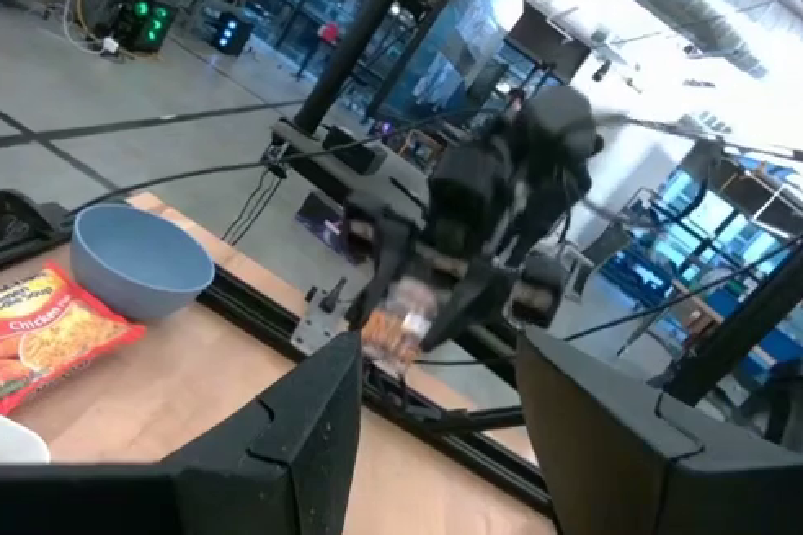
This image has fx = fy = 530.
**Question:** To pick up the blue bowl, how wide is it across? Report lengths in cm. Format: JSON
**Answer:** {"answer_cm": 14.3}

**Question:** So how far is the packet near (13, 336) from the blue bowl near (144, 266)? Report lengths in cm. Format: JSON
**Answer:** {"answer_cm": 19.5}

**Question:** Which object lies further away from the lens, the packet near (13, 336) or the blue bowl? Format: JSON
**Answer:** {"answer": "blue bowl"}

